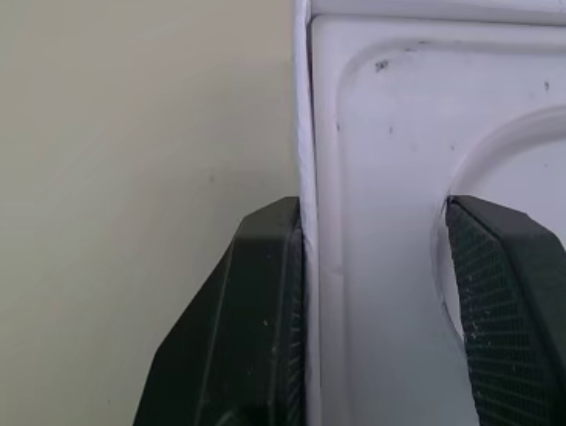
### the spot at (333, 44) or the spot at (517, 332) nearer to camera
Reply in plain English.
Going with the spot at (517, 332).

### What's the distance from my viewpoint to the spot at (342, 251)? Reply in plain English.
96 mm.

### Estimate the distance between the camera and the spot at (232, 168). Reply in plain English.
I'd say 106 mm.

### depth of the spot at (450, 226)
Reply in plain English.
94 mm or so.

